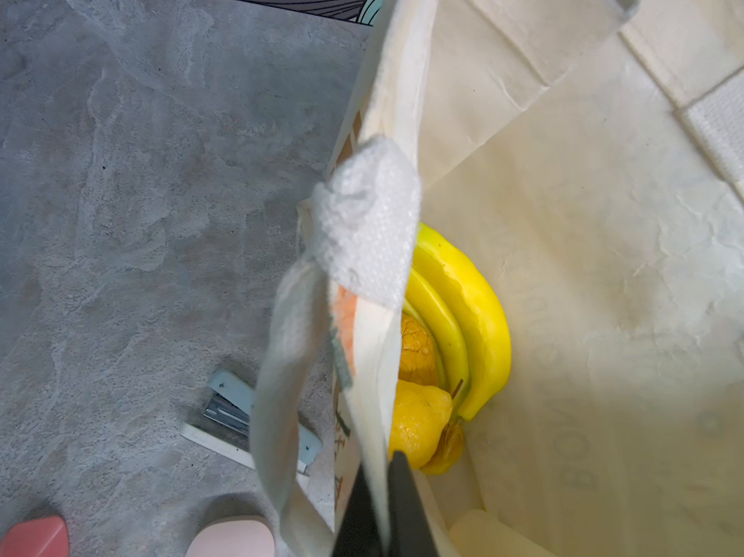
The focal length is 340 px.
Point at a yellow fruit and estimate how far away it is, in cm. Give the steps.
Pixel: (445, 267)
Edge pixels: (443, 237), (490, 398)
Span in pixels = sqrt((490 - 443)^2 + (398 - 237)^2) = 168 px
Physical span: about 12.4 cm
Depth = focal length * physical span / span in pixels = 340 * 12.4 / 168 = 25.1 cm
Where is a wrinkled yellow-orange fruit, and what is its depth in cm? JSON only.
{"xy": [449, 451], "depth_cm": 26.3}
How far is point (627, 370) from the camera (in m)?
0.220
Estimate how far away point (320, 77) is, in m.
0.437
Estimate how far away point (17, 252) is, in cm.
28.8
